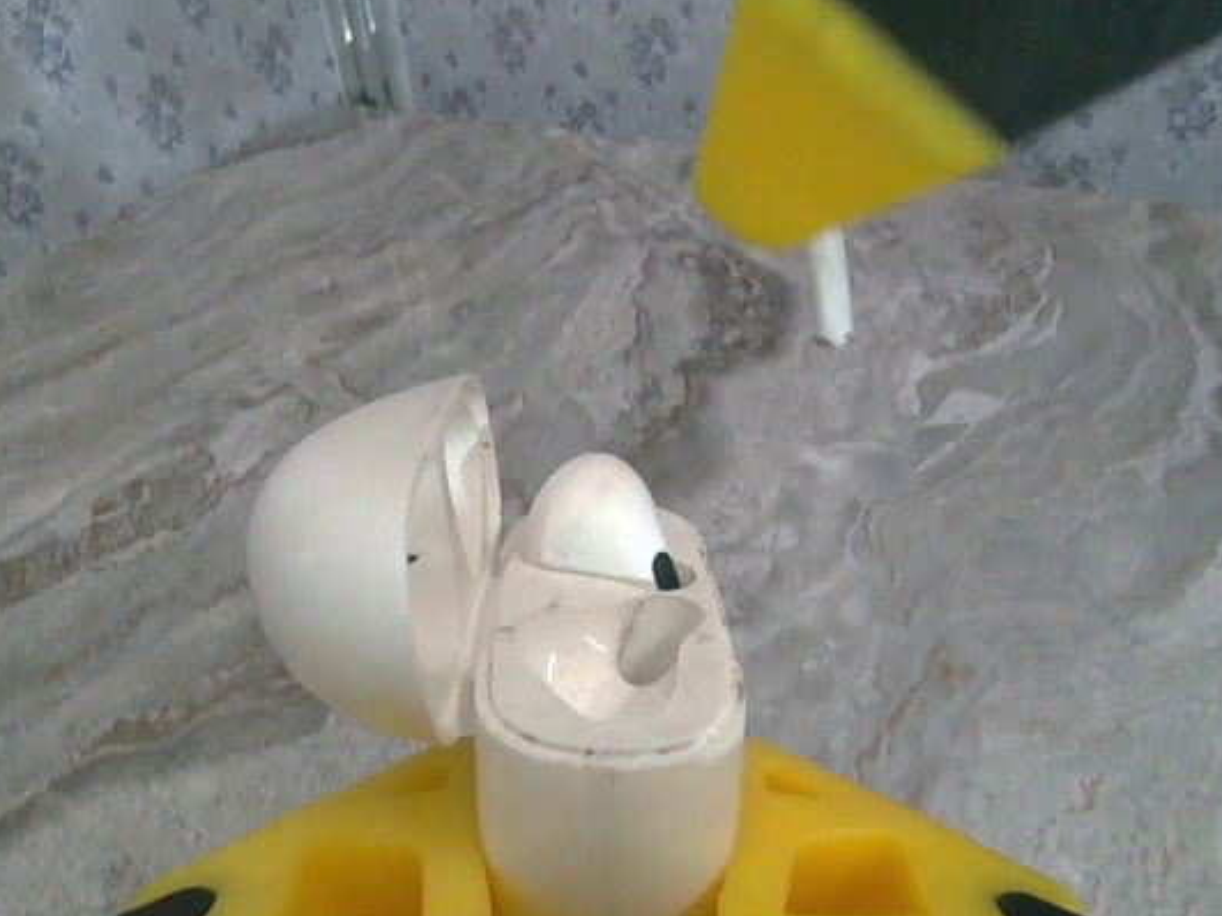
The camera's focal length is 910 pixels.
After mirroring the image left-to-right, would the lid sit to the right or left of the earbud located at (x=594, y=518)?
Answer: Right
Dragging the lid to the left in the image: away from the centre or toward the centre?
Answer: Away from the centre
